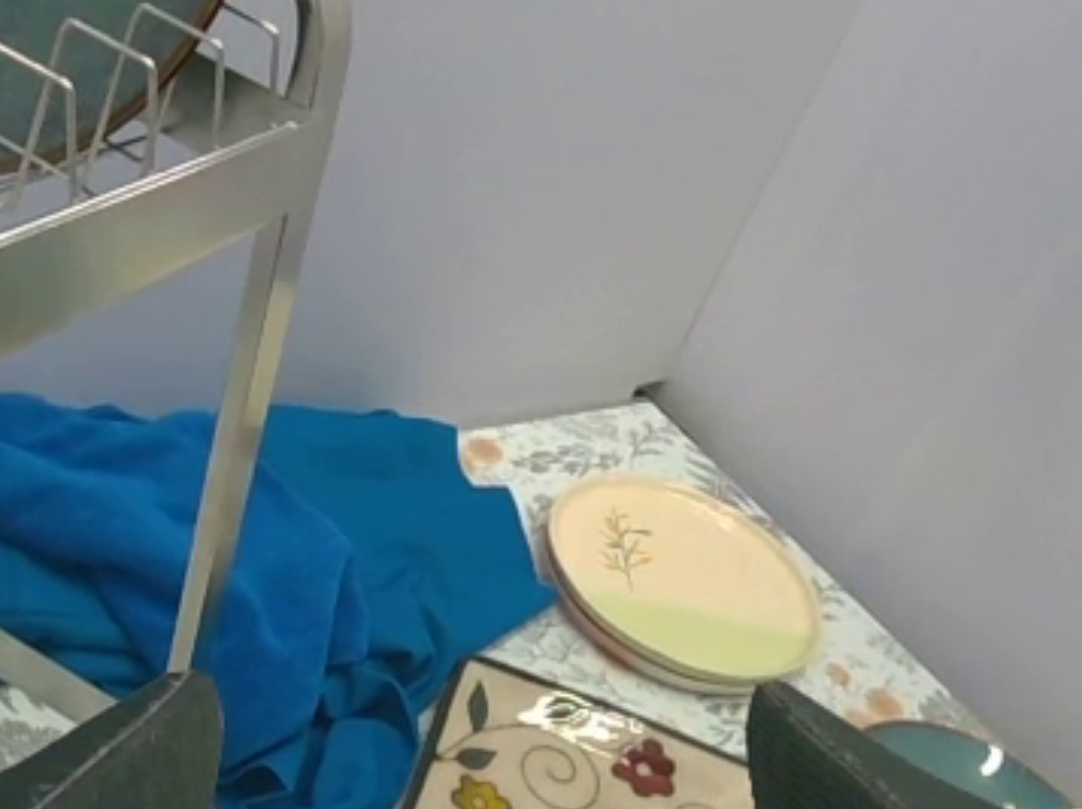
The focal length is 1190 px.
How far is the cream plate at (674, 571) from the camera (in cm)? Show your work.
Real size: about 20.5 cm
Edge pixels: (552, 514), (813, 645)
Size in the image = sqrt((813 - 552)^2 + (645 - 514)^2) = 292 px
Distance = focal length * real size / size in the image = 1190 * 20.5 / 292 = 83.5 cm
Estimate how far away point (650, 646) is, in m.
0.769
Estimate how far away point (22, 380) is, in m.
0.705
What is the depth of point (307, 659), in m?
0.614
